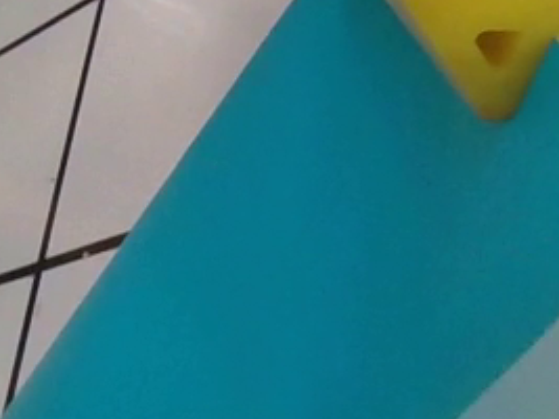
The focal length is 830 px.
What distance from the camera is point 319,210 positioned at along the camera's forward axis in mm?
136

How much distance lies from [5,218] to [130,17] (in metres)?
0.075

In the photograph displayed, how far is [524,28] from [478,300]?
3.8cm

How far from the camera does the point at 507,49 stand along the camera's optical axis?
0.286 ft

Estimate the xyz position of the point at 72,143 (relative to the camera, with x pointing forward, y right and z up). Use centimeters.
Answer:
(26.4, -6.2, 2.0)

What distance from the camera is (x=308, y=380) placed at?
0.137 meters

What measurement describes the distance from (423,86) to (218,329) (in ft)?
0.206

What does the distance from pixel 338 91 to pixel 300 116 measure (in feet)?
0.036

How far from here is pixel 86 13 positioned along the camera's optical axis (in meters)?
0.293

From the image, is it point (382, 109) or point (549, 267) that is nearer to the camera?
point (549, 267)

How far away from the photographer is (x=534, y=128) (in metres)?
0.092

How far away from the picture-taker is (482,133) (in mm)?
101

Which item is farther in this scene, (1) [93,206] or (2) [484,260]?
(1) [93,206]

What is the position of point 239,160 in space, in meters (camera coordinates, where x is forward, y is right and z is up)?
(0.155, -0.007, 0.009)

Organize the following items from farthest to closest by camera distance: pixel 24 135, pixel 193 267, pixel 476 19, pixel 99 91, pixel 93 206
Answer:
pixel 24 135, pixel 99 91, pixel 93 206, pixel 193 267, pixel 476 19

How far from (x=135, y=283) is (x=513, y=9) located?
109mm

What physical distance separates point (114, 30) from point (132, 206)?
75 mm

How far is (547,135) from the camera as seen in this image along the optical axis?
0.296 ft

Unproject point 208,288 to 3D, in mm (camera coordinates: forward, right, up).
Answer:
(156, -13, -14)

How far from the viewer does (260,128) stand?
150mm

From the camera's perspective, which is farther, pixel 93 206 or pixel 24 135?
pixel 24 135

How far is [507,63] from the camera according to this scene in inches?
3.48

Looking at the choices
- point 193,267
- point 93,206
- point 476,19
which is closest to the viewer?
point 476,19
